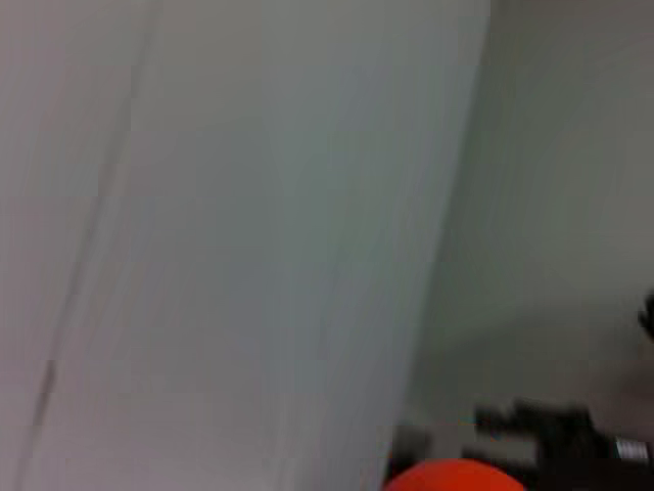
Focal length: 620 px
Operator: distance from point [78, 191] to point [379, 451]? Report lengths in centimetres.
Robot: 77.5 cm
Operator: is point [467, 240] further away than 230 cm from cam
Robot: No
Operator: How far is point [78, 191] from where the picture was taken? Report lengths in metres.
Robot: 0.436 m
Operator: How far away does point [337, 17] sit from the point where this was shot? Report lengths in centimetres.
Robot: 68.0 cm
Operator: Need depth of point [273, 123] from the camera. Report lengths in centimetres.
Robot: 61.3 cm
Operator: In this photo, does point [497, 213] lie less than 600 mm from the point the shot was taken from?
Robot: No
